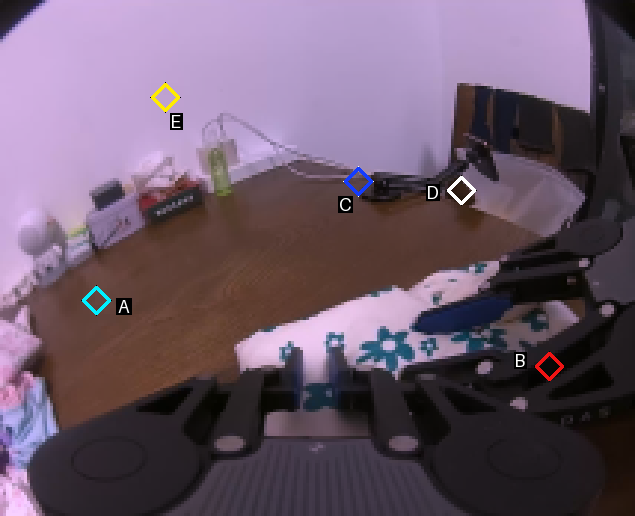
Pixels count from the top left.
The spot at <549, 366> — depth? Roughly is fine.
It's 73 mm away.

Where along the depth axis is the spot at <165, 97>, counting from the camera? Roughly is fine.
Depth: 413 mm.

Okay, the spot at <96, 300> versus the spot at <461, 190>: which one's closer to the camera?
That's the spot at <96, 300>.

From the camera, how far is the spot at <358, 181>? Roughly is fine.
It's 460 mm away.

